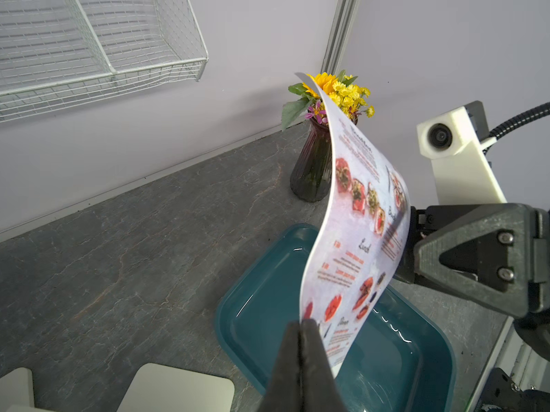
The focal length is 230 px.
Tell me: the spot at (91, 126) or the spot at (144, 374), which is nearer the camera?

The spot at (144, 374).

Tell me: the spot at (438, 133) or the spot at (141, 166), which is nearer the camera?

The spot at (438, 133).

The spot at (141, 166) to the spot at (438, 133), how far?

57.9 cm.

